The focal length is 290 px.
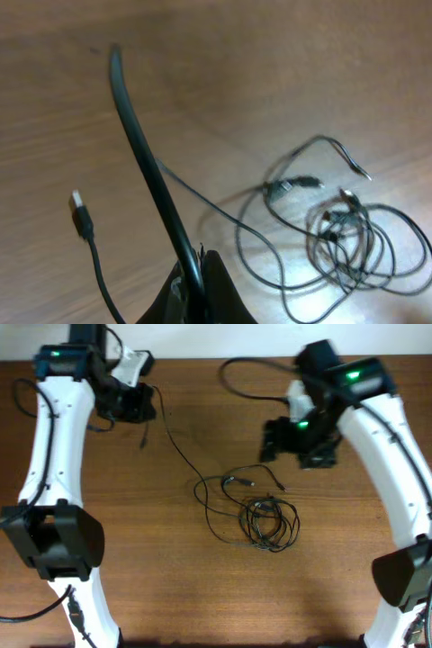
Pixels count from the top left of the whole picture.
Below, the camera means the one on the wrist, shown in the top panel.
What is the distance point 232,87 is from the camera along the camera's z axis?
0.321m

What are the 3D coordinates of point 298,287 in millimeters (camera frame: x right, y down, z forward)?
(104, 159, 372)

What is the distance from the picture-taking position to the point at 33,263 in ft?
0.845

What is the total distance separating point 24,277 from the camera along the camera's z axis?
0.839 ft

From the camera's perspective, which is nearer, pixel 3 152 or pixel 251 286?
pixel 3 152

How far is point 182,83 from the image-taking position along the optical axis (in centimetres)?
30.0

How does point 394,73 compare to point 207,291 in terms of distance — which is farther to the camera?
point 394,73

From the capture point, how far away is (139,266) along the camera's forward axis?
11.59 inches

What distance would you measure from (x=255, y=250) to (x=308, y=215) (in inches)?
3.25

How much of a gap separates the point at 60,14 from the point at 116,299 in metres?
0.276

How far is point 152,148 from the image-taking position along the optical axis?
29.2cm

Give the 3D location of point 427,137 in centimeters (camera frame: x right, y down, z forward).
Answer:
(31.6, -3.7, 44.5)

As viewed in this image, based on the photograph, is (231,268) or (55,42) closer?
(55,42)

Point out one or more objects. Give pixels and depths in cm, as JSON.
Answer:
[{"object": "USB plug", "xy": [79, 209], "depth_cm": 27.0}]

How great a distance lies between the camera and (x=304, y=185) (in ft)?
1.199

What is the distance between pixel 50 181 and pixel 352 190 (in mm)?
360

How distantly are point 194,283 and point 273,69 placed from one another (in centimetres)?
31.0

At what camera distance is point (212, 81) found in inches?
12.28
